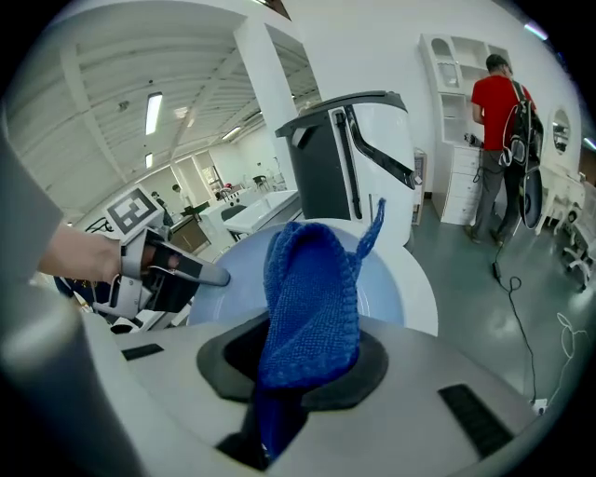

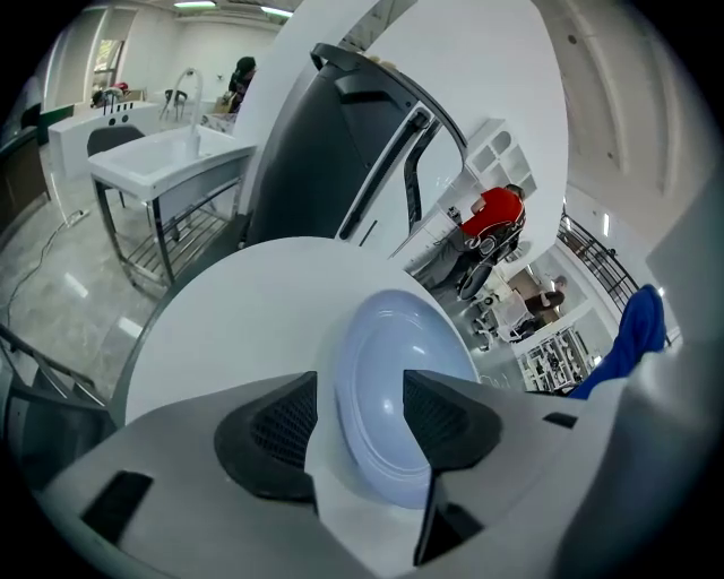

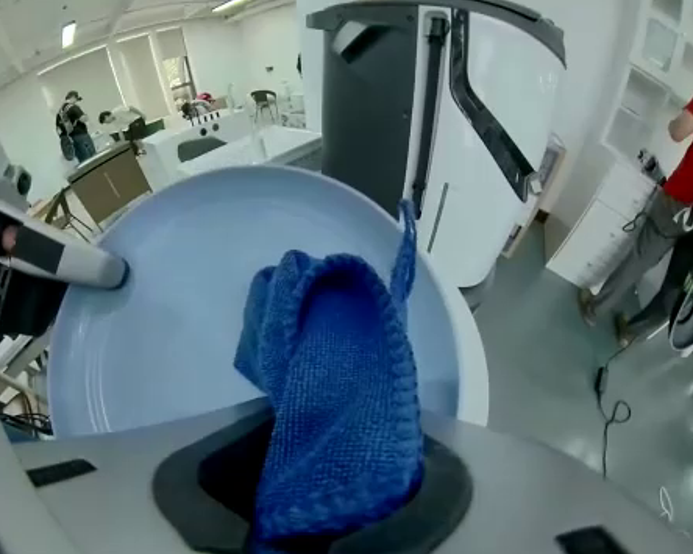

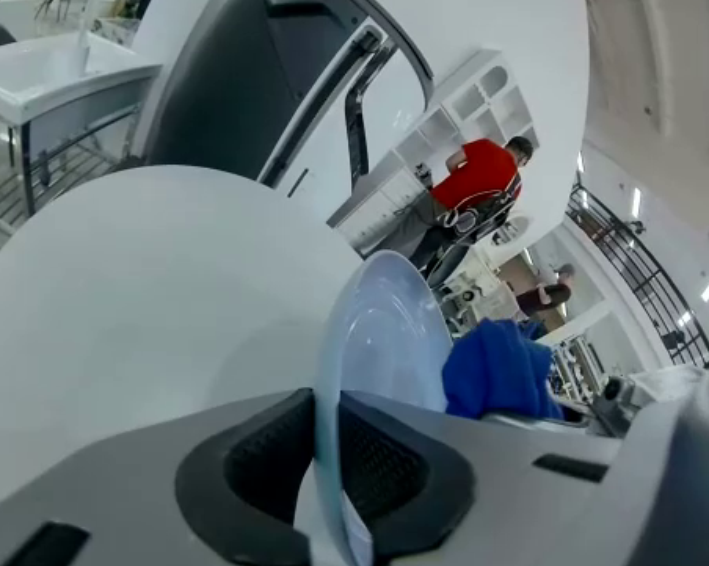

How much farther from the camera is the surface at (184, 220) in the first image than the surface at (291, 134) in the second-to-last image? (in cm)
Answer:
112.3
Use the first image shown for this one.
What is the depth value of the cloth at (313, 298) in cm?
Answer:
6.5
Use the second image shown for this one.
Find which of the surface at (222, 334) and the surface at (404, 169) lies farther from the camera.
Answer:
surface at (404, 169)
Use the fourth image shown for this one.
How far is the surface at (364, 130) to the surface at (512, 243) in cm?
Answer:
324.4
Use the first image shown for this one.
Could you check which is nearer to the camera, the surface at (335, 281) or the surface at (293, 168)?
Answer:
surface at (335, 281)
